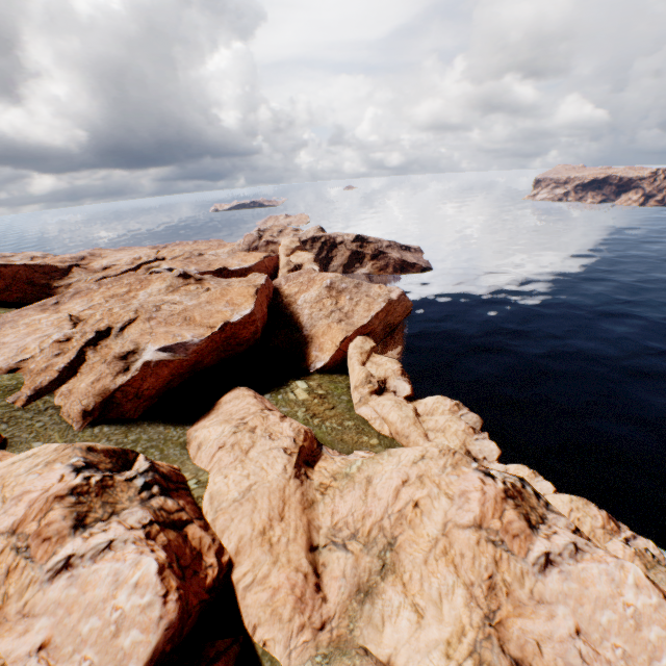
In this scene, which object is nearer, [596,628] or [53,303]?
[596,628]

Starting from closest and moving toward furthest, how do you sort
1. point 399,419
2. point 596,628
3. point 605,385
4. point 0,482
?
point 596,628
point 0,482
point 399,419
point 605,385

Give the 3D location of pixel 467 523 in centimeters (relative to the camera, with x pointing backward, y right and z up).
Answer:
(-2011, 814, -1153)

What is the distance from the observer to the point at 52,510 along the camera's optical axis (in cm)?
1769

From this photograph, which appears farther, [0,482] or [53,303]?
[53,303]

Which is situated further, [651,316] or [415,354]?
[651,316]

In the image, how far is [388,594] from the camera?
61.1 ft

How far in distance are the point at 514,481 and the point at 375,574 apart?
1178 cm

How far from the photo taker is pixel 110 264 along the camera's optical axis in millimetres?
76438

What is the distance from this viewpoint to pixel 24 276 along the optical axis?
61125 millimetres

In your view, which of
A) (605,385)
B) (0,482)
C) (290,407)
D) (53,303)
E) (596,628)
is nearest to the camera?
(596,628)

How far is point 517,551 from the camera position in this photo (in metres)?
19.2

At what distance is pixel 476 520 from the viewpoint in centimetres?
2014

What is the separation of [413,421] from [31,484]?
30.2 meters

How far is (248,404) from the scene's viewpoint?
33.7 metres

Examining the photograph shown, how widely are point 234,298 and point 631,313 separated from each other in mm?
69942

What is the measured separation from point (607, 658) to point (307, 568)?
15588mm

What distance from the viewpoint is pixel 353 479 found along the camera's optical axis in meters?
25.1

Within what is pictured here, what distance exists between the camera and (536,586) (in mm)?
18141

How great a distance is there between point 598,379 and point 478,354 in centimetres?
1531

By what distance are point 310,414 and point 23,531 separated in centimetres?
2460

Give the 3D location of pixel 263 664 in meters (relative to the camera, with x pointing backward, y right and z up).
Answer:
(-16.41, -3.41, -16.33)

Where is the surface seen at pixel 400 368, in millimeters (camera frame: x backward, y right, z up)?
(-43781, 8825, -4720)
